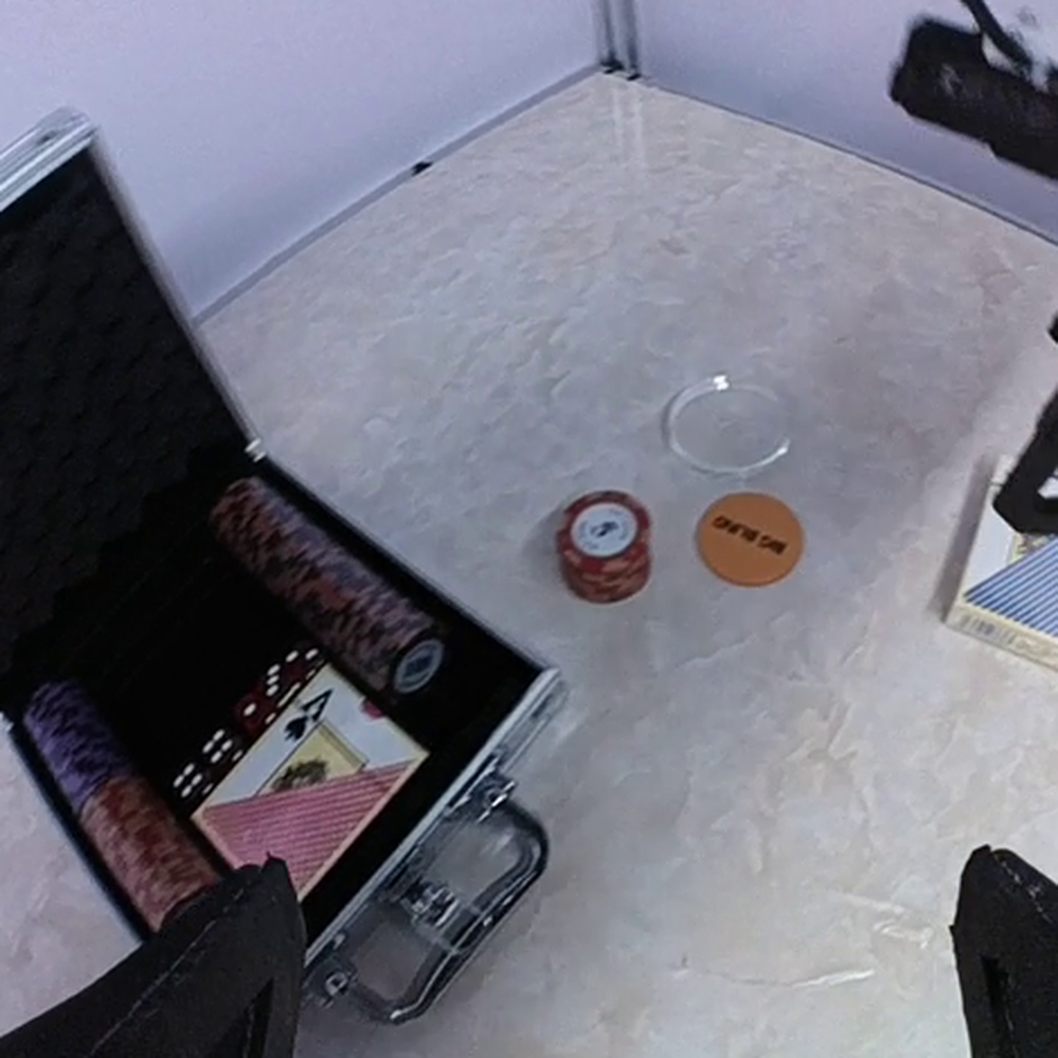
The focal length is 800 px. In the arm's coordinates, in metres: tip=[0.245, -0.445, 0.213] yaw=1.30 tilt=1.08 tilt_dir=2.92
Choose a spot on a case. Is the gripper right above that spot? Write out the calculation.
Case: at (68, 437)
Spot straight below the gripper: (673, 977)
Offset right in the image ≈ -0.241 m
Offset up in the image ≈ 0.182 m
Image right, in the arm's axes = (cos(yaw), sin(yaw)) = (cos(1.30), sin(1.30)) = (0.267, 0.964)
Image up, in the arm's axes = (-sin(yaw), cos(yaw)) = (-0.964, 0.267)
Move = offset right × image right + offset up × image up = -0.241 × (0.267, 0.964) + 0.182 × (-0.964, 0.267) = (-0.240, -0.184) m
Goal = tip + move = (0.245, -0.445) + (-0.240, -0.184) = (0.005, -0.629) m
Length of the move = √((-0.240)² + (-0.184)²) = 0.302 m
Lined up (within 0.02 m)? 0.302 ≥ 0.02, so no
